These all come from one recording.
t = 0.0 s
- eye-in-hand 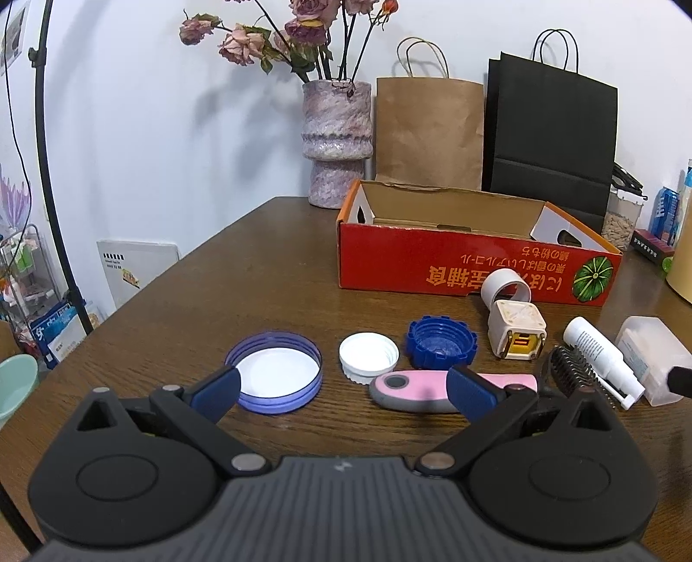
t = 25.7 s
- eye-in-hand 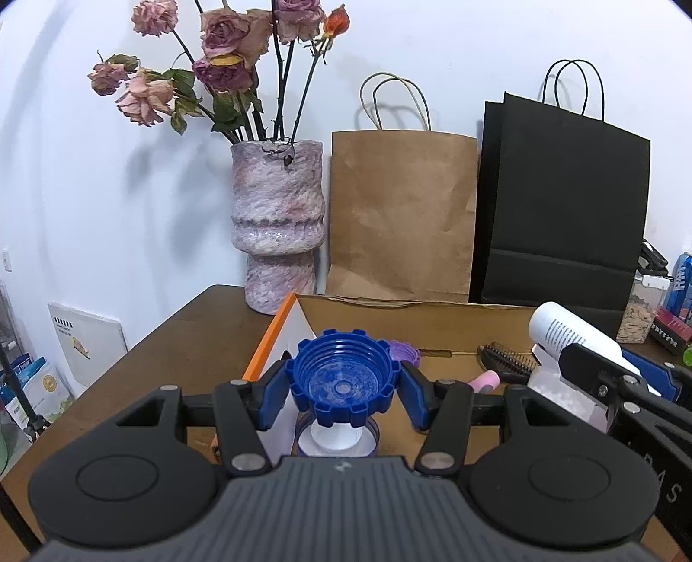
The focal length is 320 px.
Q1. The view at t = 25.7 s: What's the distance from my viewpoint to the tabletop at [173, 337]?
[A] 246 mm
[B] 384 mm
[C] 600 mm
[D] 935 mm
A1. [B] 384 mm

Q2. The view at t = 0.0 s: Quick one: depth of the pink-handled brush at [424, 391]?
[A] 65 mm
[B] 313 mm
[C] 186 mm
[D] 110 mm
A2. [C] 186 mm

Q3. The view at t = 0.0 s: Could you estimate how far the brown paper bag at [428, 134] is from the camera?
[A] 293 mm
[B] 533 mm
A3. [B] 533 mm

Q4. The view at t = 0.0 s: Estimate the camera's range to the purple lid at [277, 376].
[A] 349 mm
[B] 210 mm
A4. [B] 210 mm

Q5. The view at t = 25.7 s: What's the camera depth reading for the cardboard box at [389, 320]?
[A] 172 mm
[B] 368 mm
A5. [B] 368 mm

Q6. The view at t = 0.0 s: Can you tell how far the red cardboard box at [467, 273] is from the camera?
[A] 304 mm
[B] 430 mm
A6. [A] 304 mm

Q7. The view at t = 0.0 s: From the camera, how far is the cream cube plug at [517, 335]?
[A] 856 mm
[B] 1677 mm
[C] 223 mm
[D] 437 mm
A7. [C] 223 mm

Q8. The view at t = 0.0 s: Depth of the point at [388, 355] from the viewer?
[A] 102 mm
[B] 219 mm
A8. [B] 219 mm

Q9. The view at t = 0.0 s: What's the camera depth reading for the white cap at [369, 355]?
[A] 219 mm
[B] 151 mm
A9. [A] 219 mm

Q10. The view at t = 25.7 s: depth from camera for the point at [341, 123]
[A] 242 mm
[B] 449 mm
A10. [B] 449 mm

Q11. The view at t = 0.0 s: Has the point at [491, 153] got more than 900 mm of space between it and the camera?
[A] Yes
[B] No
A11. [B] No

